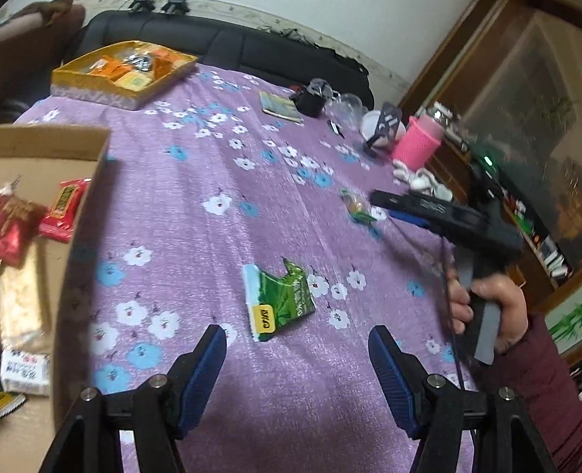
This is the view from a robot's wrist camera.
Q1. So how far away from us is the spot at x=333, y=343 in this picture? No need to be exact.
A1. I'd say 19 cm.

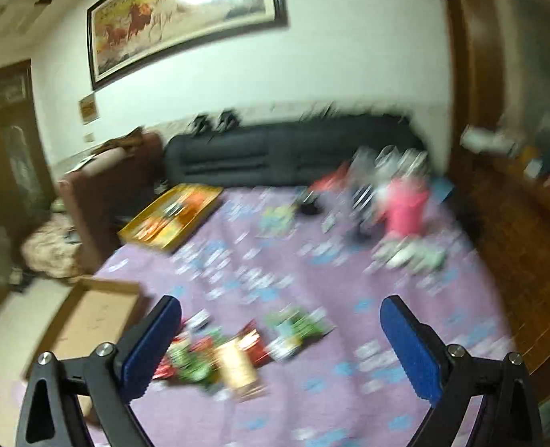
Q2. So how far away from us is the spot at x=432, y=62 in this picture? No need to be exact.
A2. I'd say 119 cm.

